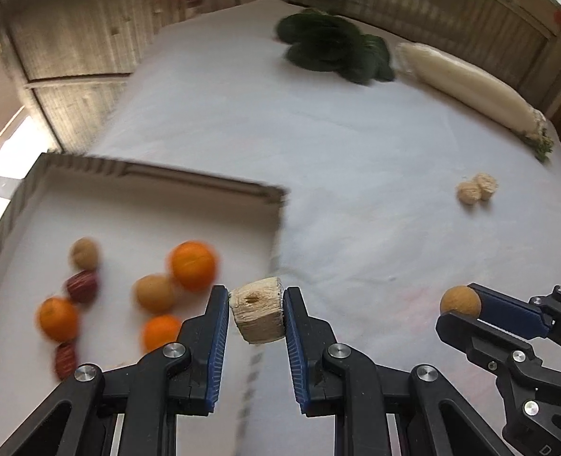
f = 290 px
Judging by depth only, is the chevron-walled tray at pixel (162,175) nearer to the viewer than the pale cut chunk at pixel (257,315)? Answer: No.
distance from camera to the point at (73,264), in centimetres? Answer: About 17cm.
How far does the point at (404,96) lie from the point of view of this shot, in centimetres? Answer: About 35cm.
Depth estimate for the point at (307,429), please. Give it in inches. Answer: About 6in.
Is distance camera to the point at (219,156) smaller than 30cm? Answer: Yes.
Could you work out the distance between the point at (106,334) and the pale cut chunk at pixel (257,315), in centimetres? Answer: About 13cm.
